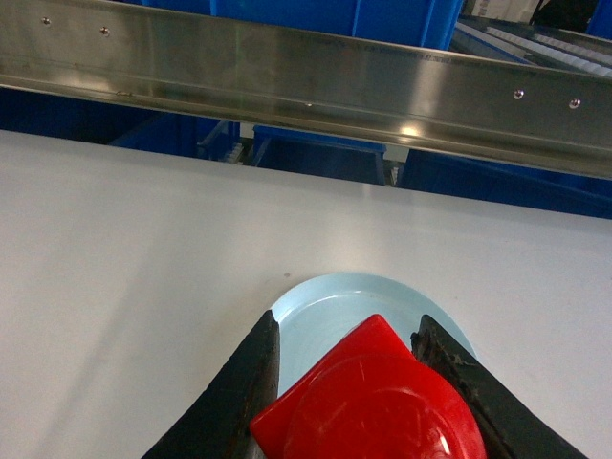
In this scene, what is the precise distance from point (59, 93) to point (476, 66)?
0.431m

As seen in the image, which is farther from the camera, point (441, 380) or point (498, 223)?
point (498, 223)

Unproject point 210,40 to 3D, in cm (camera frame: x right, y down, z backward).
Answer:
(-9.9, -18.9, -36.6)

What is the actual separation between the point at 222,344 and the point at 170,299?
0.220ft

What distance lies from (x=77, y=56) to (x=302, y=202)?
27.7cm

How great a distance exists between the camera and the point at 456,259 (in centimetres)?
41.6

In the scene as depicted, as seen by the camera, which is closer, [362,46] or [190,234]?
[362,46]

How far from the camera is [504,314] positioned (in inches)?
14.50

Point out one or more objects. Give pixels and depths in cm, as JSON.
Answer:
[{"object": "pale blue plate", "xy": [331, 307], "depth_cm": 34.6}, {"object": "red block", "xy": [373, 407], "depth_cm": 6.1}]

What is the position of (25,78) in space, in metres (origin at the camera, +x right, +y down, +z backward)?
(-0.309, -0.170, -0.409)

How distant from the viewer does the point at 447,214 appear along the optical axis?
0.474m

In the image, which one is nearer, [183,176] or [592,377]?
[592,377]

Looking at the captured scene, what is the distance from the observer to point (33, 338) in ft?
0.982

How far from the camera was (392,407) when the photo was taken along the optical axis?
0.197 feet

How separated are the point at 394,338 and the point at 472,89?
0.362m

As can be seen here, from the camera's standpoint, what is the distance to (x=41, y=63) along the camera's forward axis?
0.396 m

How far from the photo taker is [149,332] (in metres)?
0.314

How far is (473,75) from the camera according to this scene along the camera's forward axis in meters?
0.364
